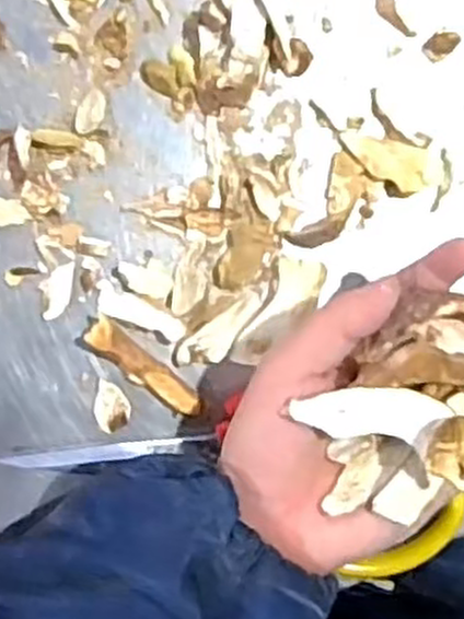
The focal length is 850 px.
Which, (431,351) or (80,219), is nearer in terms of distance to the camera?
(431,351)

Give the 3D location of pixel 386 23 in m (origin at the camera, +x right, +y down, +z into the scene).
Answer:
(0.065, -0.121, 0.380)

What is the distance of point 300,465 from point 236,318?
0.264 ft

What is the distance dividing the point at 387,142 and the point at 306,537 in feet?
0.57

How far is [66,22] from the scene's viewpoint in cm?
36.9

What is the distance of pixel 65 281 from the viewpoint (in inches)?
14.52

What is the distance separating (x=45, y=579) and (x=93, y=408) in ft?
0.28

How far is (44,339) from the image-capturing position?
1.219ft

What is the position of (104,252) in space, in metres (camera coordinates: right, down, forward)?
(-0.057, -0.025, 0.372)

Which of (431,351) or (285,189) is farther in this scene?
(285,189)

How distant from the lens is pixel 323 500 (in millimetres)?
314

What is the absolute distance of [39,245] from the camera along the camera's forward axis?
37.0cm

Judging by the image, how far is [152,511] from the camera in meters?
0.30

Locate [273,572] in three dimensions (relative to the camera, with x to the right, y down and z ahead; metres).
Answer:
(0.014, 0.093, 0.299)

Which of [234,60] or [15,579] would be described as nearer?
[15,579]

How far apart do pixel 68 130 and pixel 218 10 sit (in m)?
0.08

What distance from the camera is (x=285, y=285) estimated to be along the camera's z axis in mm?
373

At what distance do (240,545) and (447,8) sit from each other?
0.798 feet

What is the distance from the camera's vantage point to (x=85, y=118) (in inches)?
14.39

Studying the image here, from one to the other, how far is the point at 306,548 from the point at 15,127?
0.21 meters

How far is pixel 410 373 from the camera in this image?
0.30 m
